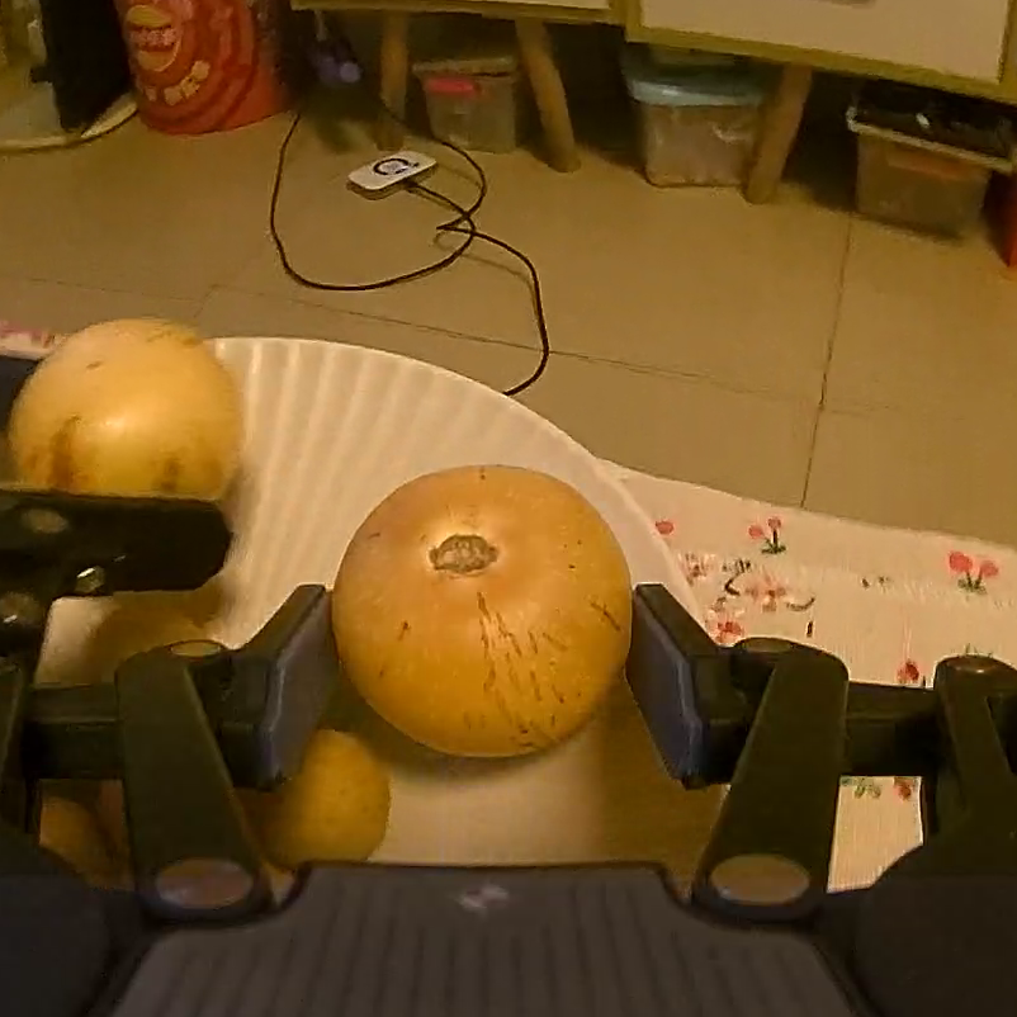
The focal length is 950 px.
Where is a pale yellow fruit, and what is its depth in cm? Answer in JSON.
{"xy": [483, 582], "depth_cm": 13.4}
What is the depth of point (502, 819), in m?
0.16
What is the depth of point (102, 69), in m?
1.21
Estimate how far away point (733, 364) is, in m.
0.79
